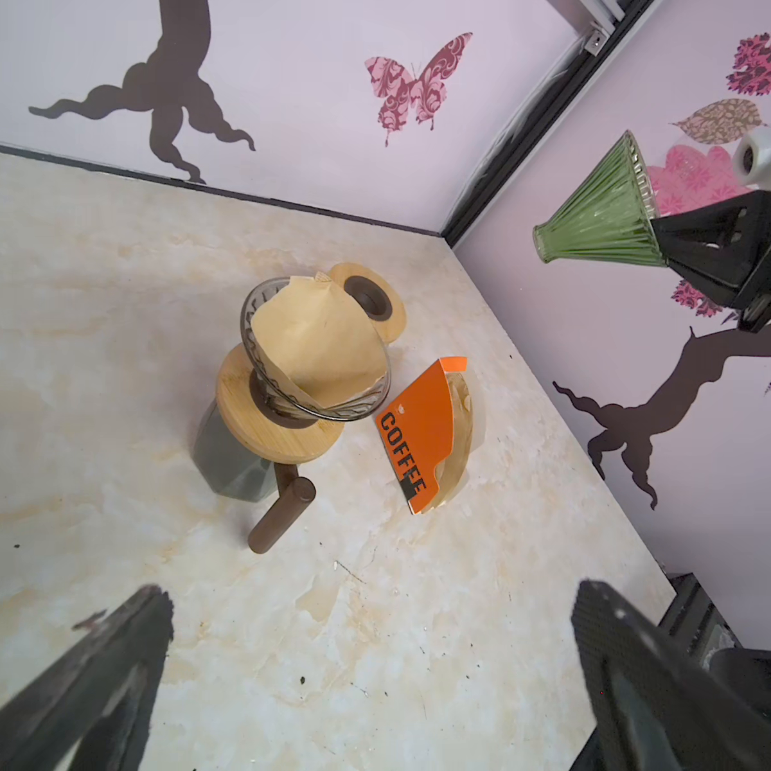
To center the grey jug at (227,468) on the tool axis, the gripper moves 12.0 cm left and 15.2 cm down.
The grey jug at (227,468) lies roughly 30.5 cm from the fingertips.
